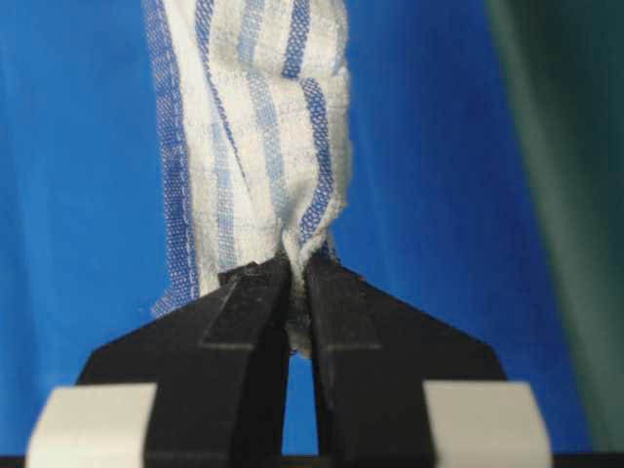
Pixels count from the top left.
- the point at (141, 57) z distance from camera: 50.7 cm
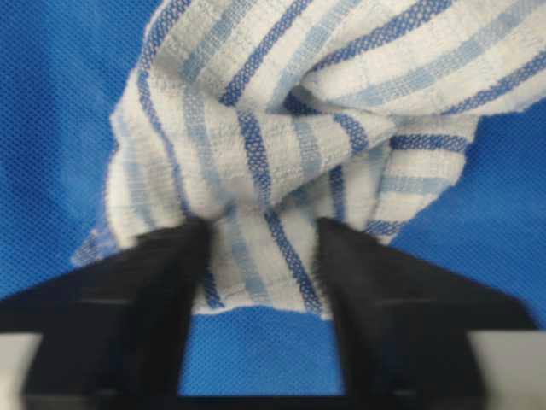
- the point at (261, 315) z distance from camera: 18.6 cm
